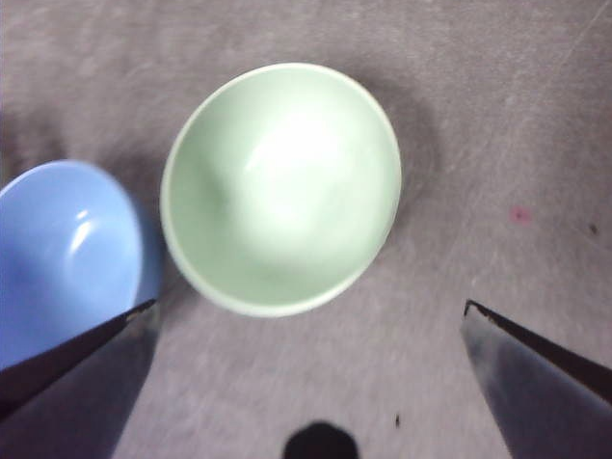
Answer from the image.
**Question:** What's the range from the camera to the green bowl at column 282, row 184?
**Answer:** Roughly 11.4 inches from the viewpoint.

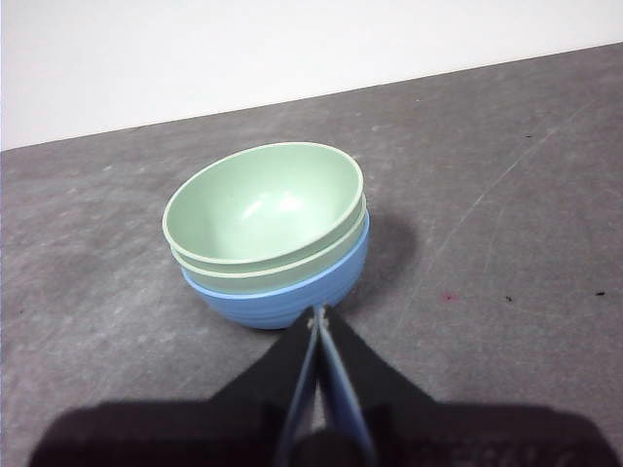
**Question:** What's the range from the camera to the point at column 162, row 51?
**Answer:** Roughly 29.6 inches from the viewpoint.

